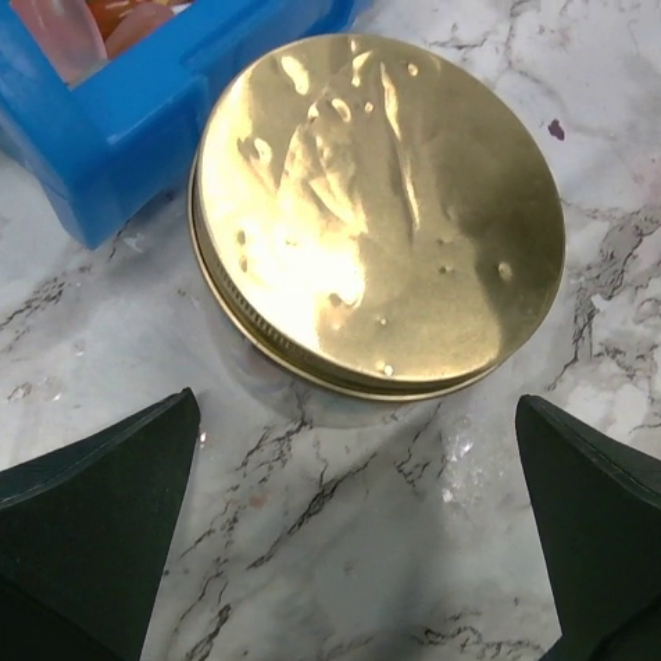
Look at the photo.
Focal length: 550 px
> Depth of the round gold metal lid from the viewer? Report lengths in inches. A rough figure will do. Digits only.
4
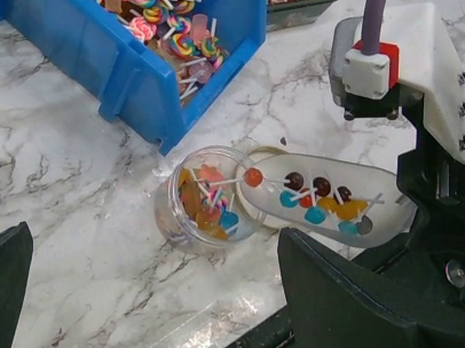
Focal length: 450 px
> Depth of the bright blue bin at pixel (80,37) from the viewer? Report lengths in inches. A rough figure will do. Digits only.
14
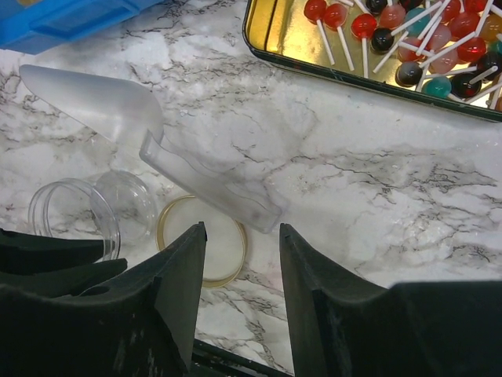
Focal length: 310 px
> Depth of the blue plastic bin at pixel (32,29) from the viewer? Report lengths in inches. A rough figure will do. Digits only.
9
